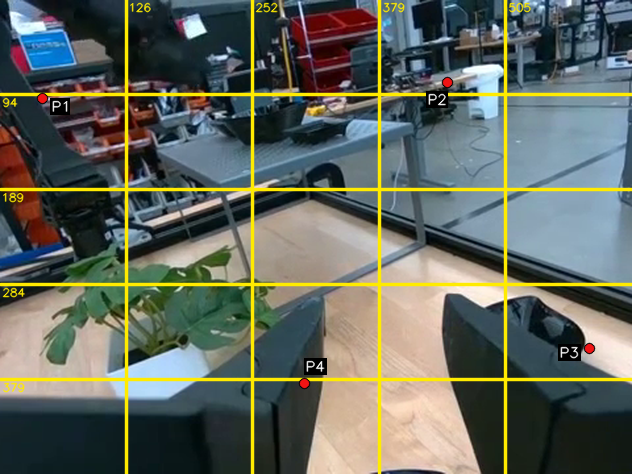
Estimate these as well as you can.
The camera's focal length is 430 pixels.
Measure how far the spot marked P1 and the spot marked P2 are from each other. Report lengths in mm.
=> 2267 mm
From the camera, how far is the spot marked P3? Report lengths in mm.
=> 318 mm
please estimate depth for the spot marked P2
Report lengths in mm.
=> 2768 mm
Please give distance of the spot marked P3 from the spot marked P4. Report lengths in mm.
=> 329 mm
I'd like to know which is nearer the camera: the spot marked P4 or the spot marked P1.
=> the spot marked P4
